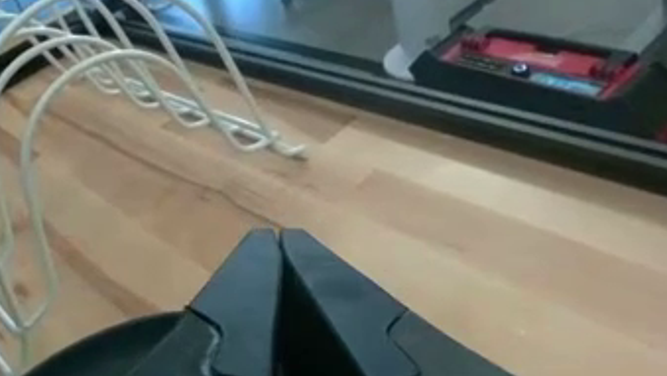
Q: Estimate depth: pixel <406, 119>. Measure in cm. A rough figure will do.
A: 48
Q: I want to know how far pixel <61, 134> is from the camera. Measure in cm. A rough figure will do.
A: 60
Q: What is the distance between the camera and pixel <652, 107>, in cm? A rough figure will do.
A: 119
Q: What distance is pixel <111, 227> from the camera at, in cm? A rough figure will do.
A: 46
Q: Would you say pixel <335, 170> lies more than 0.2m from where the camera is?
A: yes
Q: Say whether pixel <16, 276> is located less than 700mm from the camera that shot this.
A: yes
